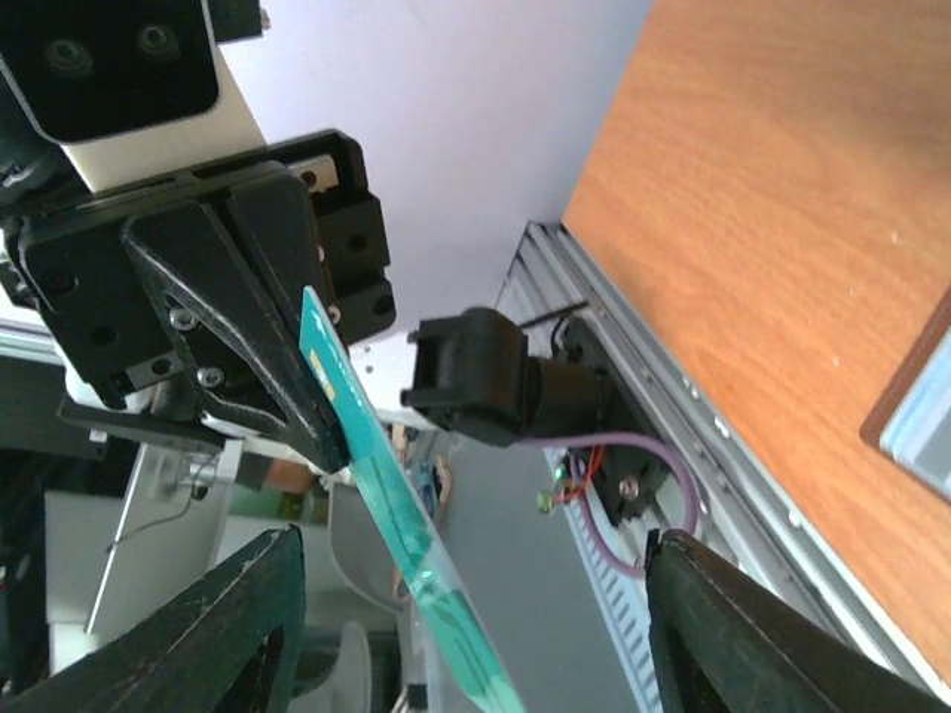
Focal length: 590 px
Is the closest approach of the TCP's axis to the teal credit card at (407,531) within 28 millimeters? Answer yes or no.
Yes

